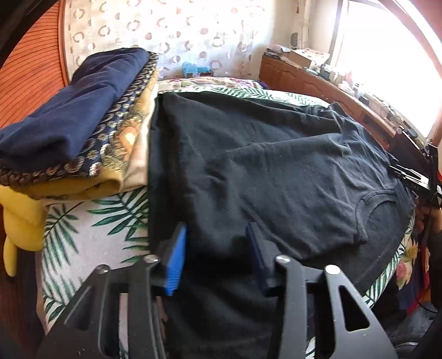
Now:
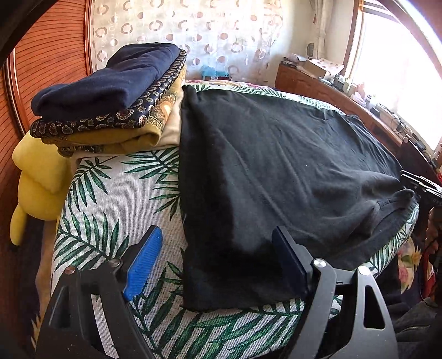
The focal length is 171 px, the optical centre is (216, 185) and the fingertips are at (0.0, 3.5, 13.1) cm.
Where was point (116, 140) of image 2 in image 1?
[76, 190]
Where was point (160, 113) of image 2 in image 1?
[119, 149]
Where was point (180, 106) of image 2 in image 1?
[149, 126]
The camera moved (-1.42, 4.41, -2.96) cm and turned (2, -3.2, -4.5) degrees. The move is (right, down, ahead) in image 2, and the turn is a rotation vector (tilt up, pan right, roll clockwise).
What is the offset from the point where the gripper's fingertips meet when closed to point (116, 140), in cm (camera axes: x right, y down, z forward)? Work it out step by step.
Same point in image 1: (76, 190)
Lens distortion: too large to triangulate
Depth by eye ≈ 14.6 cm
Right of the camera ≈ -10.0 cm
Down from the camera ≈ -4.5 cm
From the fingertips = (right, down, depth) − fingertips = (-10.0, -4.5, 14.6) − (0.0, 3.5, 13.1) = (-10.0, -8.0, 1.5) cm
Between the fingers? no
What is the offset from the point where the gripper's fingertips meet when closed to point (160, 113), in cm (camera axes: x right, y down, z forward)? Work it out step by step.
Same point in image 1: (119, 149)
Lens distortion: too large to triangulate
Depth by eye ≈ 16.7 cm
Right of the camera ≈ -6.2 cm
Down from the camera ≈ -7.8 cm
From the fingertips = (right, down, depth) − fingertips = (-6.2, -7.8, 16.7) − (0.0, 3.5, 13.1) = (-6.2, -11.3, 3.6) cm
Between the fingers? no
